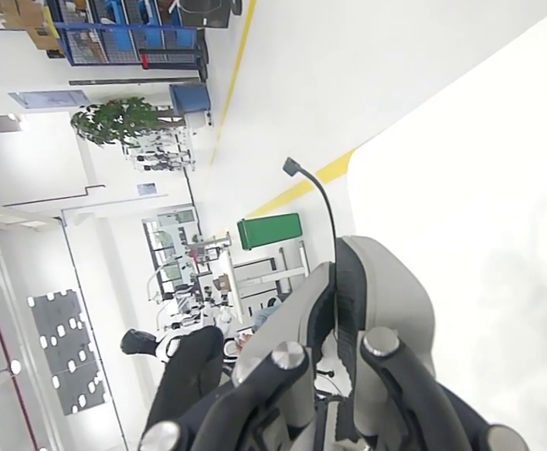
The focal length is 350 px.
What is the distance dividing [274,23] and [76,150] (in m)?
4.96

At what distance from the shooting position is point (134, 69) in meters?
4.80

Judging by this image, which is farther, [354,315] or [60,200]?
[60,200]

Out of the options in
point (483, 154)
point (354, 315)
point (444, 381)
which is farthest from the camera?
point (444, 381)

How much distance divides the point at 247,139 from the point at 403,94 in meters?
2.48

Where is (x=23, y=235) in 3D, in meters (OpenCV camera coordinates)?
(-3.871, 0.229, 6.331)

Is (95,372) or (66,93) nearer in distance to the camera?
(66,93)

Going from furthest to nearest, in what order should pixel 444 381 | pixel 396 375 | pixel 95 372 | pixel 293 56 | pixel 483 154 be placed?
pixel 95 372
pixel 293 56
pixel 444 381
pixel 483 154
pixel 396 375

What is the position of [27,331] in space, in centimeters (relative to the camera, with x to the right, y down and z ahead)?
(-371.9, 171.7, 599.5)

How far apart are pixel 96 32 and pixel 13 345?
4717mm

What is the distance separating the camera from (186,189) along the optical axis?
666.6cm

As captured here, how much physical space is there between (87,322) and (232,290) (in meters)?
4.47

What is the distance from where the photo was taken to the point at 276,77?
8.664 feet

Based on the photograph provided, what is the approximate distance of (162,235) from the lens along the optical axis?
6446mm

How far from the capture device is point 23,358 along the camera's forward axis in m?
5.92

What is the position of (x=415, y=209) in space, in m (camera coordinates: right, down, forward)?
(0.154, -0.016, 0.352)

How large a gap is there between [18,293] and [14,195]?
1.54 m

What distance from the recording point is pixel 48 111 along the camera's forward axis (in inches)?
201.80

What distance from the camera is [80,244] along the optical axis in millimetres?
6280

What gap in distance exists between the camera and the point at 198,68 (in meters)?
4.79

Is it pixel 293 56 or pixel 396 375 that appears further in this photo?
pixel 293 56

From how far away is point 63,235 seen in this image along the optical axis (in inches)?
250.55

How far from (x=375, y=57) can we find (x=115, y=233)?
5.80 m
